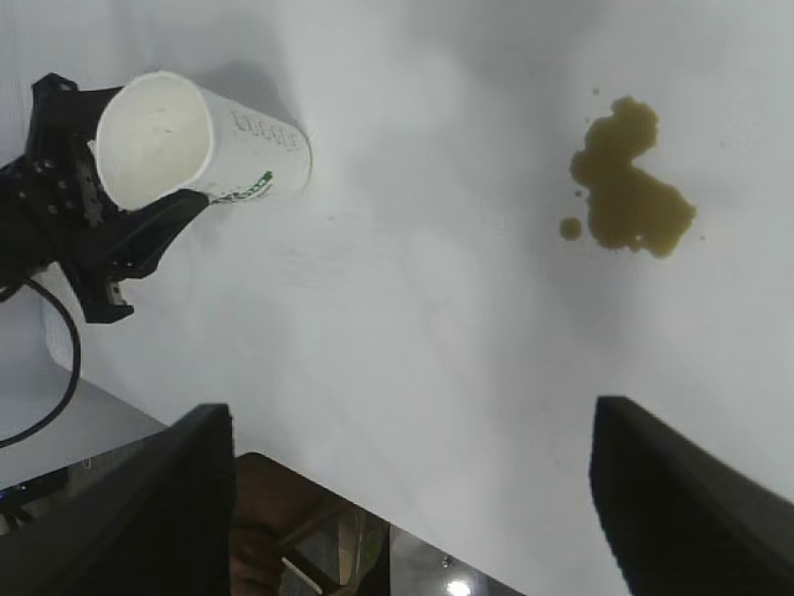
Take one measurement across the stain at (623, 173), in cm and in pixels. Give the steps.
True size ≈ 7.1 cm
Edge pixels: (601, 118), (658, 257)
Size in the image = √((658 − 601)² + (257 − 118)²) = 150 px
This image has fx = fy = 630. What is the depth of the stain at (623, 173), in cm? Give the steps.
Depth = focal length × true size / size in the image = 630 × 7.1 / 150 = 29.8 cm
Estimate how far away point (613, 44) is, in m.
0.296
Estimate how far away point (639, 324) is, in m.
0.308
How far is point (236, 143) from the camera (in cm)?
32.3
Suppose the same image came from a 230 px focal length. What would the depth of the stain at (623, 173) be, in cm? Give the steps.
Depth = focal length × true size / size in the image = 230 × 7.1 / 150 = 10.9 cm
